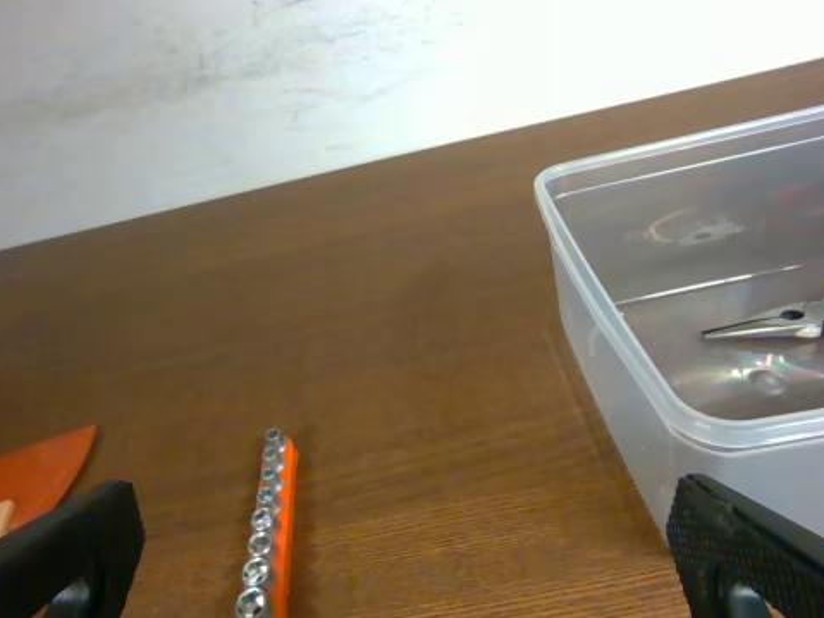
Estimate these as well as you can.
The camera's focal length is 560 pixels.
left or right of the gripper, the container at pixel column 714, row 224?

Confirmed: right.

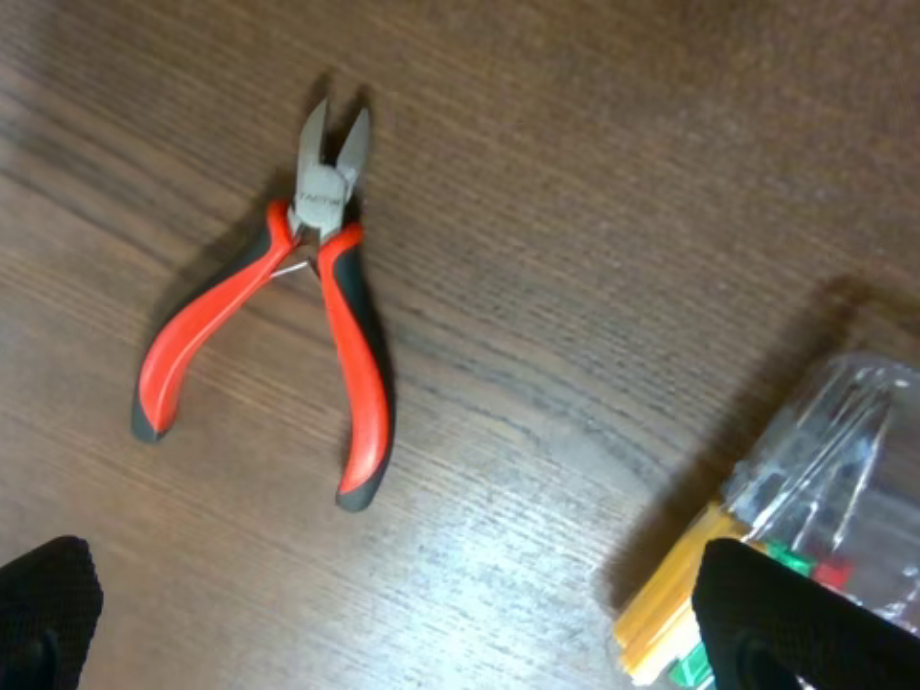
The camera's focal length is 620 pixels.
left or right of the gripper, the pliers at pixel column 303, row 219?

Confirmed: left.

